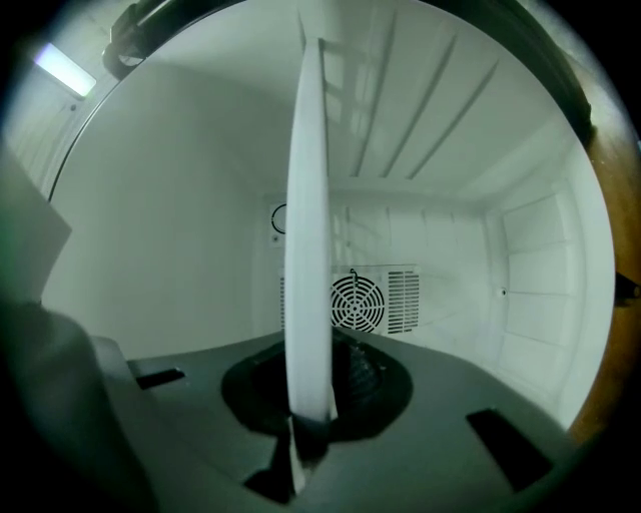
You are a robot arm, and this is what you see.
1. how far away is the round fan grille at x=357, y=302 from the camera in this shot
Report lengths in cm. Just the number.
19.5
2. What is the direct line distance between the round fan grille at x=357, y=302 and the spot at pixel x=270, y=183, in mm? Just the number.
207
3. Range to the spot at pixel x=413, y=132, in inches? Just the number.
4.3
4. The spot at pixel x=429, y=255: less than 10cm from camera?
No.
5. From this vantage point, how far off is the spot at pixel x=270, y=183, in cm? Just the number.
20.4
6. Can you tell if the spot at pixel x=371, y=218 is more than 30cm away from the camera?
No.
